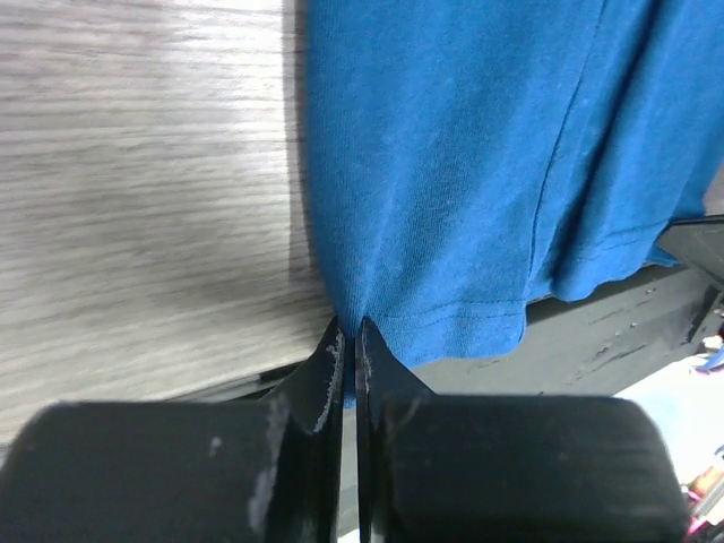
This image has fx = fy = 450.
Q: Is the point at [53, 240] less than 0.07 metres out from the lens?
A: No.
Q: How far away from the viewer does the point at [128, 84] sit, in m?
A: About 0.087 metres.
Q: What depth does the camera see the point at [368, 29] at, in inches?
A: About 4.0 inches.
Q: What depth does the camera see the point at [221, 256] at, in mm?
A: About 116 millimetres.
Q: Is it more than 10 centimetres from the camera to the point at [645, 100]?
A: Yes.
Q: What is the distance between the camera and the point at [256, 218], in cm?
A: About 11.5 centimetres.
